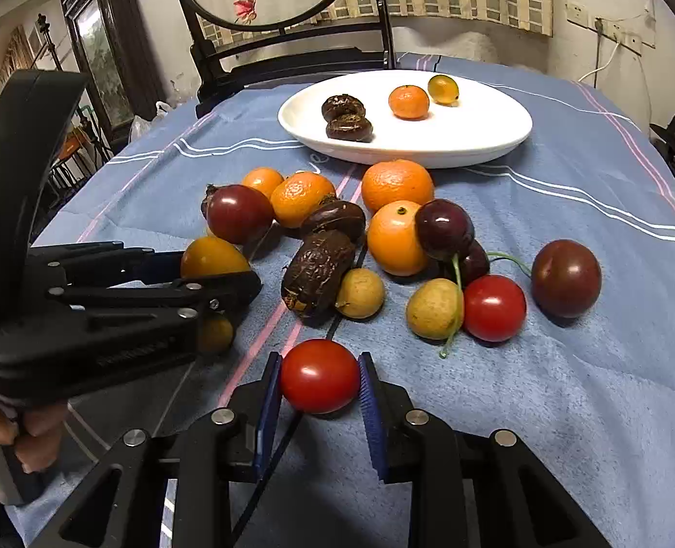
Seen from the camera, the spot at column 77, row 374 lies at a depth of 5.8 centimeters.
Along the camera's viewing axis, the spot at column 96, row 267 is 12.2 centimeters out.
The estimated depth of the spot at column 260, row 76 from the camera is 44.1 centimeters.
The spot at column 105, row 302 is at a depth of 8.6 centimeters.
